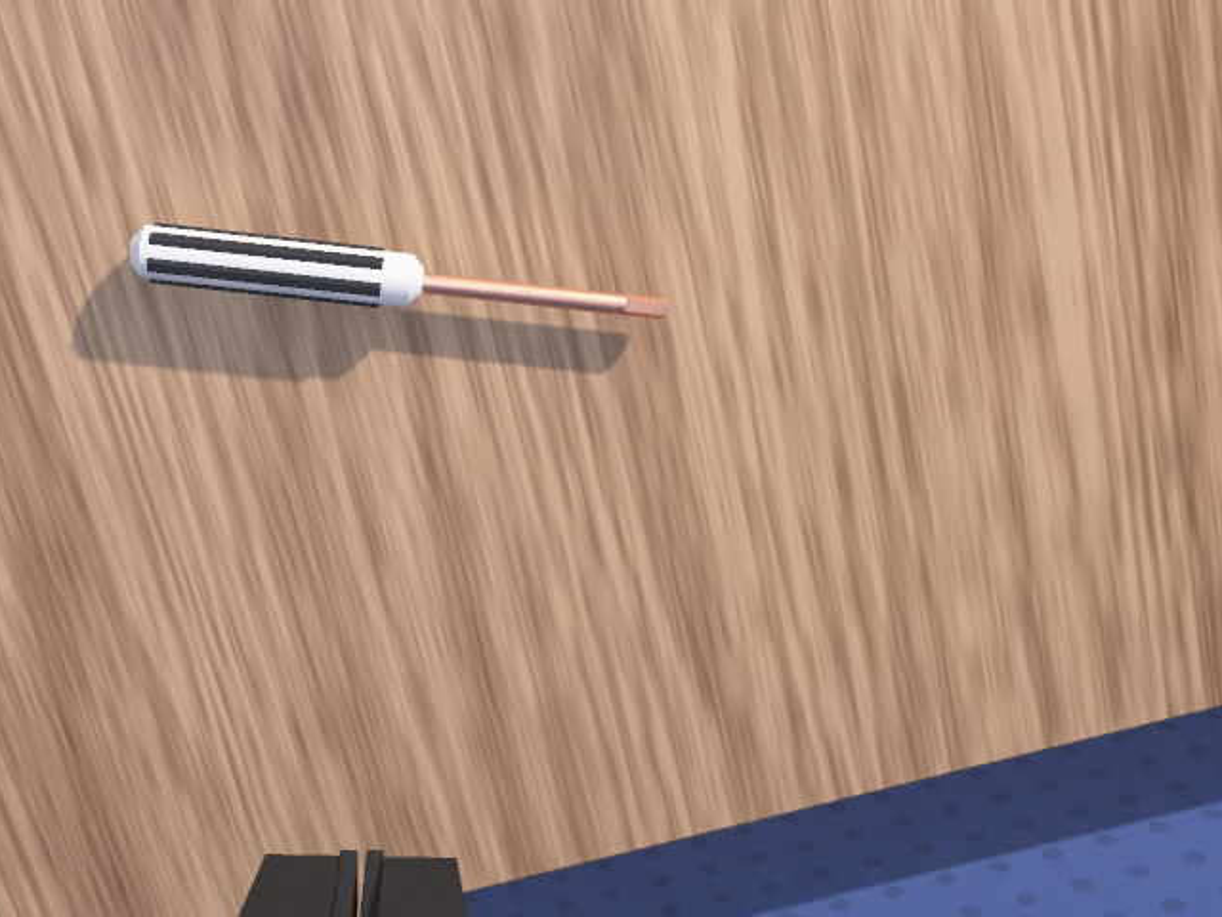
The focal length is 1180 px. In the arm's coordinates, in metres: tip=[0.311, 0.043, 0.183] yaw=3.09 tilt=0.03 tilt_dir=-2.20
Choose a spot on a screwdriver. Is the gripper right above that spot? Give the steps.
Screwdriver: at (338, 272)
Where the gripper would land: (398, 424)
Error right in the picture ≈ -0.015 m
Error up in the picture ≈ 0.039 m
Picture right, in the arm's axes = (cos(yaw), sin(yaw)) = (cos(3.09), sin(3.09)) = (-0.999, 0.052)
Picture up, in the arm's axes = (-sin(yaw), cos(yaw)) = (-0.052, -0.999)
Move = error right * picture right + error up * picture up = -0.015 * (-0.999, 0.052) + 0.039 * (-0.052, -0.999) = (0.013, -0.040) m
Target = tip + move = (0.311, 0.043) + (0.013, -0.040) = (0.324, 0.003) m
Length of the move = sqrt(0.013^2 + (-0.040)^2) = 0.042 m
Lined up (within 0.02 m)? 0.042 >= 0.02, so no
